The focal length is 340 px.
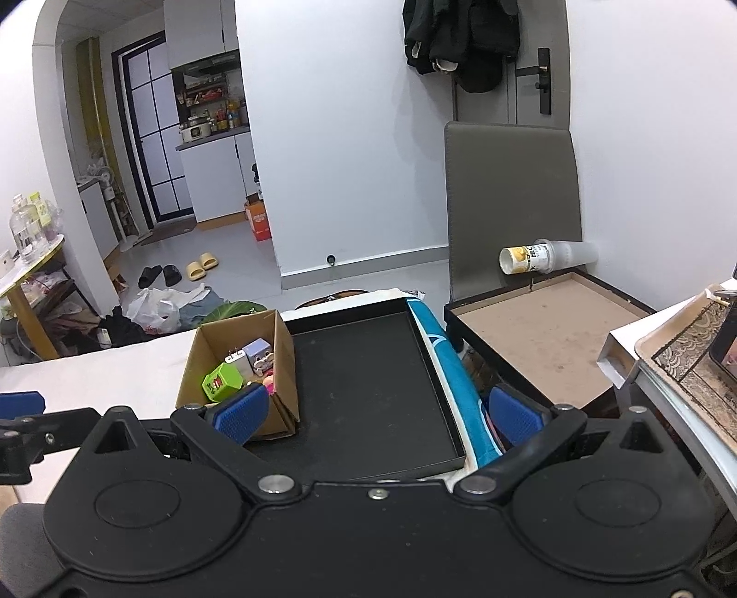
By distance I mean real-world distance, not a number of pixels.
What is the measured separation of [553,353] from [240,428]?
0.610 m

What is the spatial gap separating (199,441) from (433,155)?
1686 mm

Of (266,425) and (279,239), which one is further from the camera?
(279,239)

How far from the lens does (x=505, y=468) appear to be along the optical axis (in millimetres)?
60

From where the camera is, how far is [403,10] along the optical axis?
1063 millimetres

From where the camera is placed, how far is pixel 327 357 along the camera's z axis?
24.26 inches

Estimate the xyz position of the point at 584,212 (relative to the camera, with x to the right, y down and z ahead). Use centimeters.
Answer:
(57.0, -25.4, 80.8)

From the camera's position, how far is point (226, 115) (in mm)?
2443

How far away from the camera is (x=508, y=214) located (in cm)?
78.6

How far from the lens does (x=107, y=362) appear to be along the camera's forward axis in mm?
642

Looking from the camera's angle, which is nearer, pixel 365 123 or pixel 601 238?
pixel 601 238

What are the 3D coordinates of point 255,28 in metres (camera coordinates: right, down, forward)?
(-0.536, -1.191, 1.047)

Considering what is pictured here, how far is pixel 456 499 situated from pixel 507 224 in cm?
83.3

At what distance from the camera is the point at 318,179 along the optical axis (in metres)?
1.511

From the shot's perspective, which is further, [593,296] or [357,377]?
[593,296]

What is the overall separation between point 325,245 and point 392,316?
110.6cm

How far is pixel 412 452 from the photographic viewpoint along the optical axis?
1.455ft

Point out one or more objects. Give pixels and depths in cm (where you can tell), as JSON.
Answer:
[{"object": "green cube", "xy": [222, 381], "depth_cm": 50.4}, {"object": "grey chair", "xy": [511, 193], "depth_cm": 77.3}, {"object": "lilac cube", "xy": [257, 351], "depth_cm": 56.7}, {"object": "patterned box", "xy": [691, 359]}, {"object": "cardboard box", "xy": [191, 368], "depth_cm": 50.1}, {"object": "blue strip", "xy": [449, 373], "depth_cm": 53.8}]
